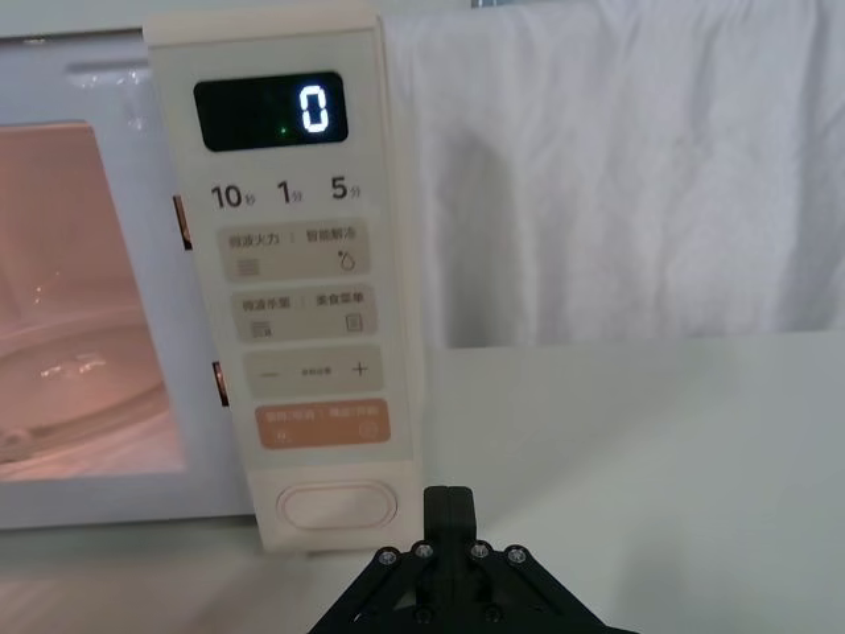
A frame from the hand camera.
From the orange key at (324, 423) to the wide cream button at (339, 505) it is 4.7 centimetres.
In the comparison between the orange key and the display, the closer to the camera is the display.
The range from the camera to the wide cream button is 25.2 centimetres.
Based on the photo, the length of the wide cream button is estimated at 5.7 centimetres.
